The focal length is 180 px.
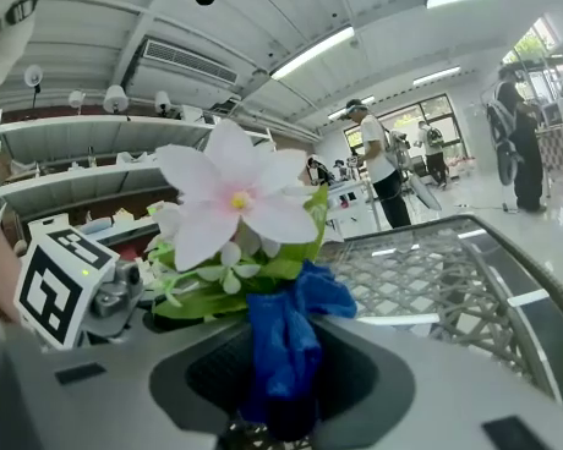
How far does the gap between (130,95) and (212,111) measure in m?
1.314

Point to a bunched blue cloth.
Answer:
(283,339)

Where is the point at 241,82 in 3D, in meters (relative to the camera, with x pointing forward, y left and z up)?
(2.572, 0.664, 2.369)

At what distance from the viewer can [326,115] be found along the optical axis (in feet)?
15.274

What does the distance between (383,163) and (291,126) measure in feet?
10.705

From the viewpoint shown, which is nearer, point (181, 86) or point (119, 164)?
point (119, 164)

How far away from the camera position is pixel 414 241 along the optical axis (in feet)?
1.063

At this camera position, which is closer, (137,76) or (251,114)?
(137,76)

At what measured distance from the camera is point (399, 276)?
9.74 inches

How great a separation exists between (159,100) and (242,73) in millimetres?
1622

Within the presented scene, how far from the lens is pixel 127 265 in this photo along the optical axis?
0.141 m

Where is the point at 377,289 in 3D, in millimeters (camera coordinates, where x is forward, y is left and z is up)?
(244, -140, -94)

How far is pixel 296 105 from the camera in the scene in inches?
158.39

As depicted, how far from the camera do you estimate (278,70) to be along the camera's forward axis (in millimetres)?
2035

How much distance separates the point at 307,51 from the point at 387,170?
1819 millimetres

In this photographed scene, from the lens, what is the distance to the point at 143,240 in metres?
1.515

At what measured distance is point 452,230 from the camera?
0.283 metres

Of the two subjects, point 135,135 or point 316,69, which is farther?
point 316,69
